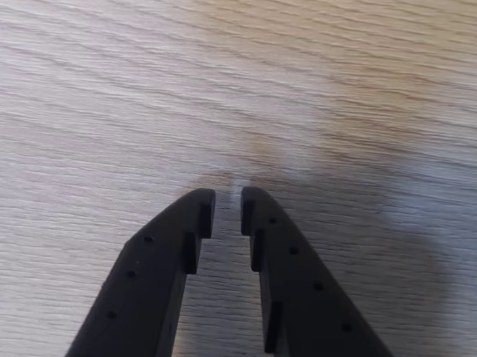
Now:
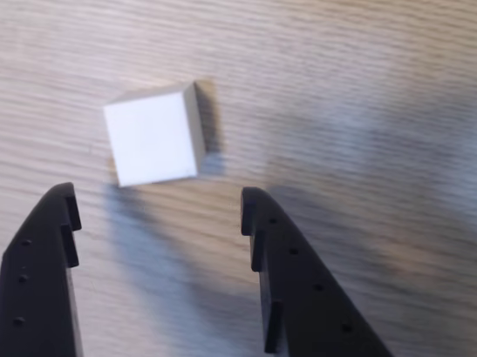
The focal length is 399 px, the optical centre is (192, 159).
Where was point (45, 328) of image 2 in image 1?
on the gripper
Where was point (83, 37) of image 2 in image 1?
out of view
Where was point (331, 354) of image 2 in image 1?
on the gripper
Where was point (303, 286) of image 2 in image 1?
on the gripper
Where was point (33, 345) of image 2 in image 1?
on the gripper
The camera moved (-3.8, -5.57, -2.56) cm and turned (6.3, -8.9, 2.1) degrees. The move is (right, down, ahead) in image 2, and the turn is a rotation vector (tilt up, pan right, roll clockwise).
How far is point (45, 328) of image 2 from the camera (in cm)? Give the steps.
Match in image 1: it moves with the camera, so can't triangulate
Depth ≈ 7.0 cm
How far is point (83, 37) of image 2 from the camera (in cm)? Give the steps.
Match in image 1: out of view, so can't triangulate
Depth ≈ 13.9 cm
